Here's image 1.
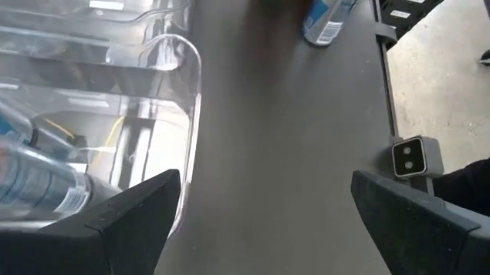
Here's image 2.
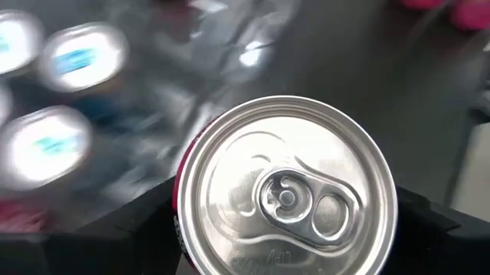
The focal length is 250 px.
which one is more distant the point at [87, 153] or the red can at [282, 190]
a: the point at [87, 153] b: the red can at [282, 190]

a

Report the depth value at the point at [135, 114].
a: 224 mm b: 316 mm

b

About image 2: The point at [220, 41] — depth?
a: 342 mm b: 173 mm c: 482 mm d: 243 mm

a

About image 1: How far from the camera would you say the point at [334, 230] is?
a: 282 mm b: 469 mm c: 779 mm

a

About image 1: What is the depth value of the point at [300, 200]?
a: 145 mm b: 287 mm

b

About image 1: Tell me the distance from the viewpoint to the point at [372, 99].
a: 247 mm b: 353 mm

b

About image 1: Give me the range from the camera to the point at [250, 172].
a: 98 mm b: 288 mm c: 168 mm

b

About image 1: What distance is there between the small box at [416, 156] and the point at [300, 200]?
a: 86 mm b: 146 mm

b

